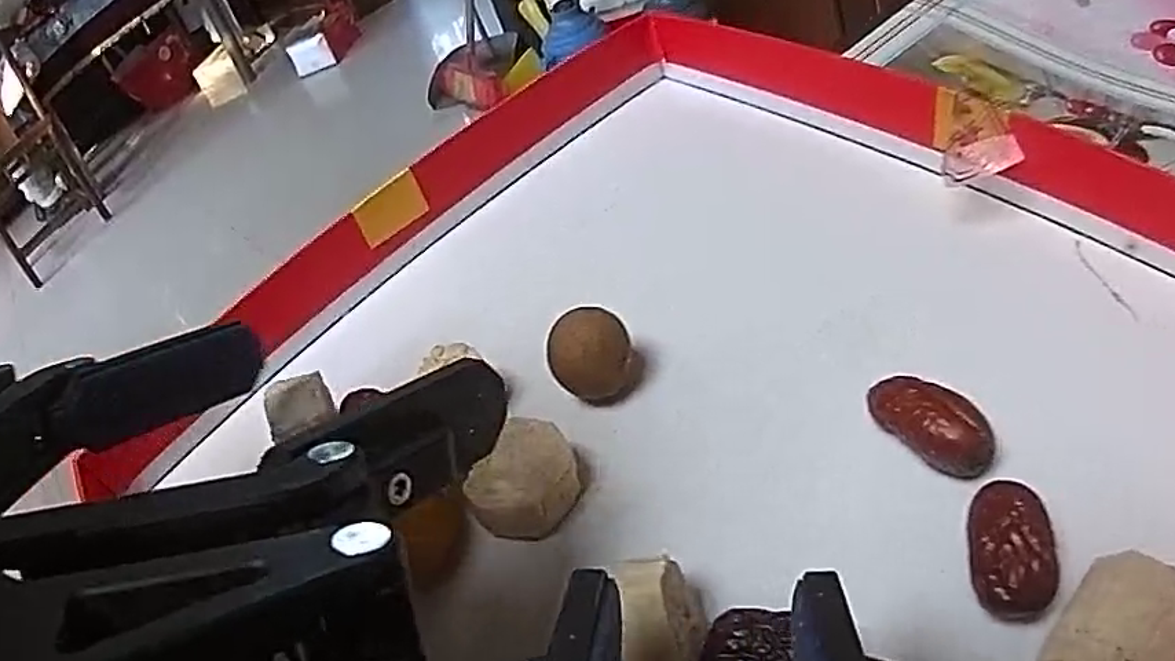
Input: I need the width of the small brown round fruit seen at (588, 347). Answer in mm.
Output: It measures about 21mm.
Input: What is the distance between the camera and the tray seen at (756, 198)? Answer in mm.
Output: Estimated at 259mm.
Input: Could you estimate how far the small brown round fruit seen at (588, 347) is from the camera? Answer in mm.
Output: The depth is 201mm.
